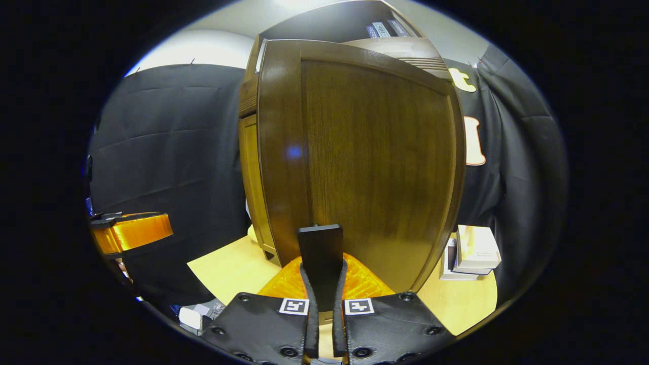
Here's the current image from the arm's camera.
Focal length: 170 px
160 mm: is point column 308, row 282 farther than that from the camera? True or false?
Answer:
false
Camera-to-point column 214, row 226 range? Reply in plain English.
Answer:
In camera coordinates, point column 214, row 226 has a depth of 1105 mm.
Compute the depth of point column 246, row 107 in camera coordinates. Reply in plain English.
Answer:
The distance between the lens and point column 246, row 107 is 382 mm.
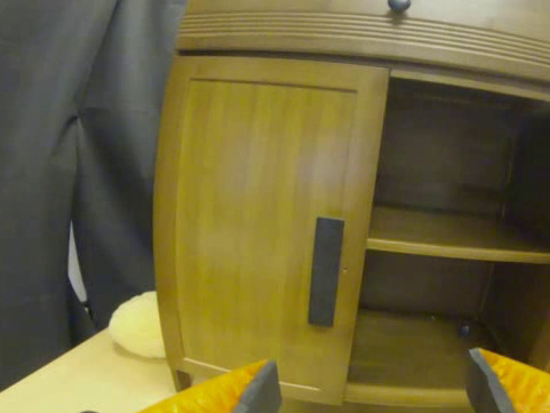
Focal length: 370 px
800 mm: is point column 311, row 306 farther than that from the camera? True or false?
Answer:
false
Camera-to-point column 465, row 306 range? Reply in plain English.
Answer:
In camera coordinates, point column 465, row 306 has a depth of 767 mm.
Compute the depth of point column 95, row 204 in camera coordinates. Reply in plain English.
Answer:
The distance between the lens and point column 95, row 204 is 1098 mm.
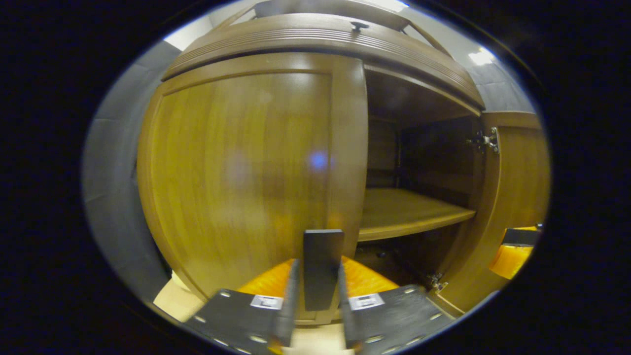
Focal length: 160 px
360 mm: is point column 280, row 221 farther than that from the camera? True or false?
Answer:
false
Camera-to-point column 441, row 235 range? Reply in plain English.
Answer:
In camera coordinates, point column 441, row 235 has a depth of 277 mm.
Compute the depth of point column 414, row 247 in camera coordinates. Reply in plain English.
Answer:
The distance between the lens and point column 414, row 247 is 385 mm.
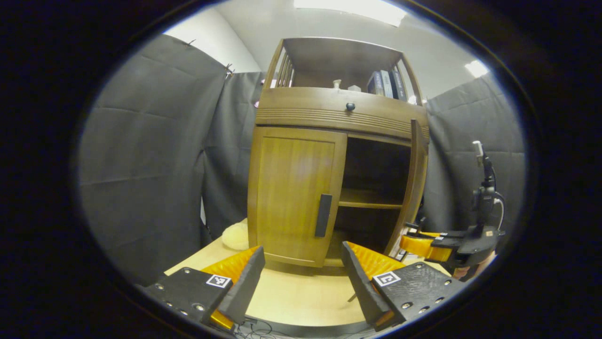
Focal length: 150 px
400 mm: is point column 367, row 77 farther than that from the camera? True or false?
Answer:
true
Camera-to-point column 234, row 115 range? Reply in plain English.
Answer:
In camera coordinates, point column 234, row 115 has a depth of 1029 mm.
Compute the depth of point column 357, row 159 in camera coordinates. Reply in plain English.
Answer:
The distance between the lens and point column 357, row 159 is 794 mm.
